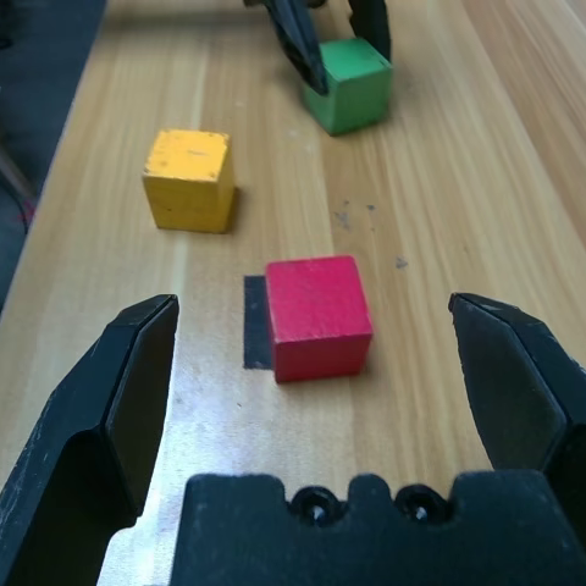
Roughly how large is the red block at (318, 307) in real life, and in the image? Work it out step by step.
Actual span ~ 5.2 cm
Opposite edges: (314, 259), (325, 376)
Apparent span = sqrt((325 - 314)**2 + (376 - 259)**2) = 118 px
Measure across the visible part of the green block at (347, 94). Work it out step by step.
Actual span ~ 5.6 cm
Opposite edges: (347, 39), (347, 131)
Apparent span = 131 - 39 = 92 px
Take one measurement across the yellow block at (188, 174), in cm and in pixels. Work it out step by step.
Actual span ~ 5.3 cm
Opposite edges: (186, 230), (191, 131)
Apparent span = sqrt((191 - 186)**2 + (230 - 131)**2) = 99 px
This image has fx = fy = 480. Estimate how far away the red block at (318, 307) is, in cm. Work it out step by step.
Distance from the camera = focal length * actual span / apparent span = 480 * 5.2 / 118 = 21.2 cm
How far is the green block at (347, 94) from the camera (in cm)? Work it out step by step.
Distance from the camera = focal length * actual span / apparent span = 480 * 5.6 / 92 = 29.2 cm
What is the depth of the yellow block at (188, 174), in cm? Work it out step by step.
Distance from the camera = focal length * actual span / apparent span = 480 * 5.3 / 99 = 25.7 cm
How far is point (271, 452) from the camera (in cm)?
20.2
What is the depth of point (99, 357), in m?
0.092
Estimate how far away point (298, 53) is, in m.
0.291
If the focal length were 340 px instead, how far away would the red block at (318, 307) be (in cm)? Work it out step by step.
Distance from the camera = focal length * actual span / apparent span = 340 * 5.2 / 118 = 15.0 cm
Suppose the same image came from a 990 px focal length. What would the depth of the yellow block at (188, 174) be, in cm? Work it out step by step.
Distance from the camera = focal length * actual span / apparent span = 990 * 5.3 / 99 = 53.0 cm
